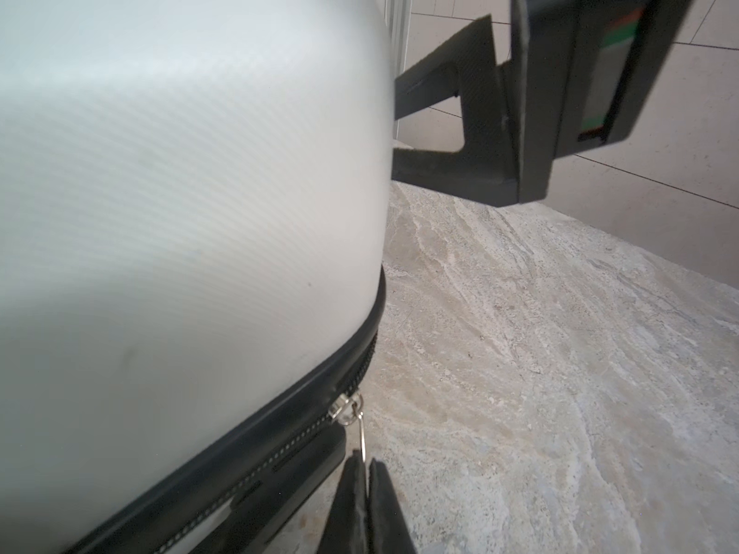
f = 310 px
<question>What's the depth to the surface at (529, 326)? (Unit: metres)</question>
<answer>0.274 m</answer>
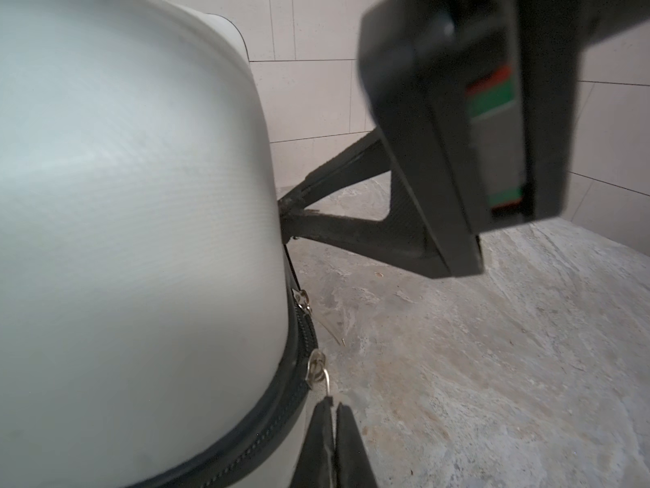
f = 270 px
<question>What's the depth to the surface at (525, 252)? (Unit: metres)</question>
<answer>0.360 m</answer>
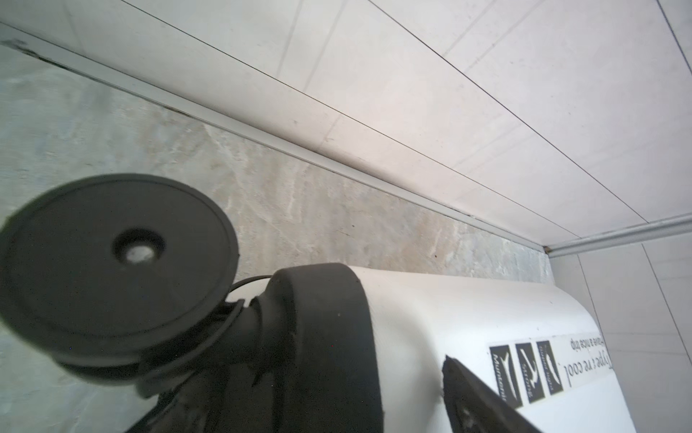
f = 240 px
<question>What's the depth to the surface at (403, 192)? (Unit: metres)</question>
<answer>0.479 m</answer>
